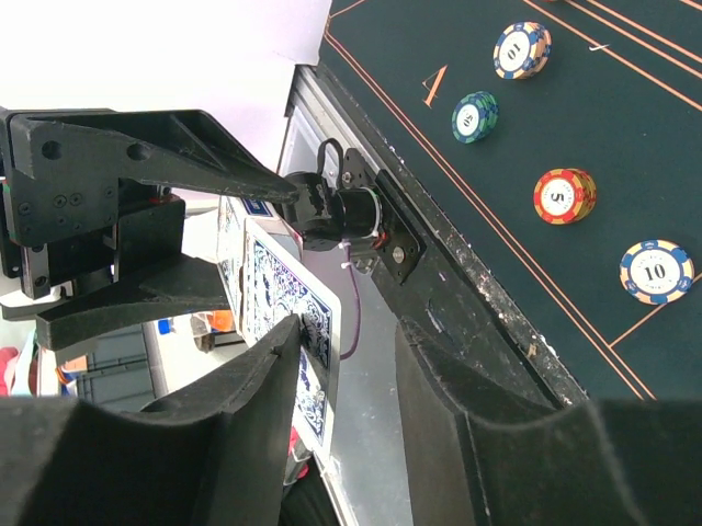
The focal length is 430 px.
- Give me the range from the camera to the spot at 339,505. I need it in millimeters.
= 785
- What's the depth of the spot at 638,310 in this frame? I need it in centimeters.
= 29
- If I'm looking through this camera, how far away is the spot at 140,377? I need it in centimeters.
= 226
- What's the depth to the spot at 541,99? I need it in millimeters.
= 338
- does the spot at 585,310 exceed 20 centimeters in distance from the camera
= yes
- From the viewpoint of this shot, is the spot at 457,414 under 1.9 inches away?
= no
